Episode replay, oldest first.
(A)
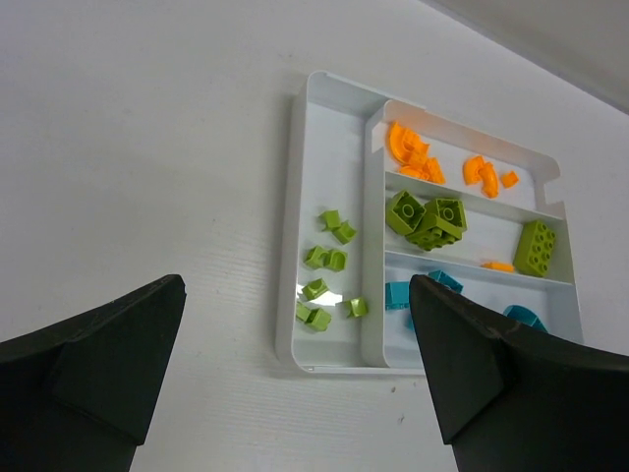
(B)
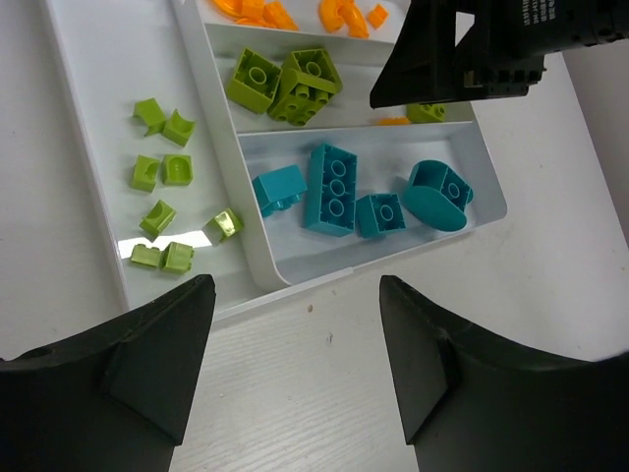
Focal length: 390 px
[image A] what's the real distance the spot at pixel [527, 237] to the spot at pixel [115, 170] About 44.3 cm.
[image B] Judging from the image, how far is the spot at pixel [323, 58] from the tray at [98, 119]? Somewhere around 17.2 cm.
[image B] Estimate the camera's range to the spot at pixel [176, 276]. 23.6 cm, roughly.
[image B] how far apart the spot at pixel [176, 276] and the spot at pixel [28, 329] 7.8 cm or so.
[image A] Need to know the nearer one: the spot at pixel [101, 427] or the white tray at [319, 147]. The spot at pixel [101, 427] is in front.
